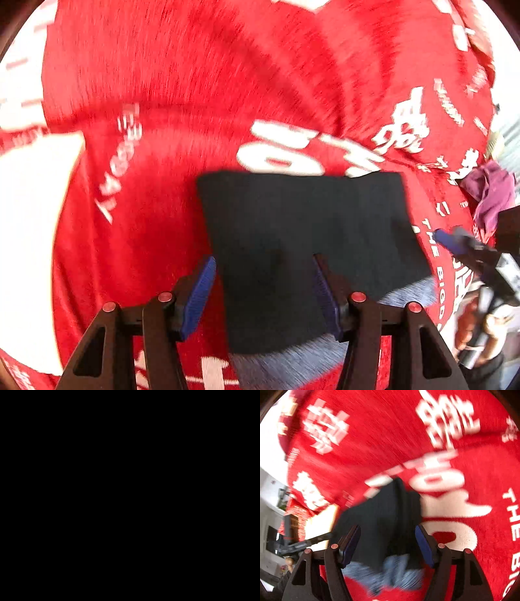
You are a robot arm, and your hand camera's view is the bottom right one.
Input: Find out if pixel 434,544 is farther than 100 millimeters from the camera
Yes or no?
Output: No
Input: Which of pixel 445,566 and pixel 430,550 is at the greater distance from the camera?
Output: Pixel 430,550
Input: If you measured straight from pixel 347,541 to pixel 434,544 with a ruler, what would you get?
Output: Approximately 78 millimeters
Input: the depth at pixel 347,541?
Output: Approximately 81 millimeters
Input: Need depth of pixel 457,475 from the camera.
Output: Approximately 175 millimeters
Input: does pixel 351,547 exceed 54 millimeters in distance from the camera
Yes or no?
Output: Yes
Input: Report the depth value at pixel 337,548.
Output: Approximately 70 millimeters
Input: Estimate how far pixel 430,550 lies from pixel 351,547 in the physical scene.
Output: Approximately 70 millimeters
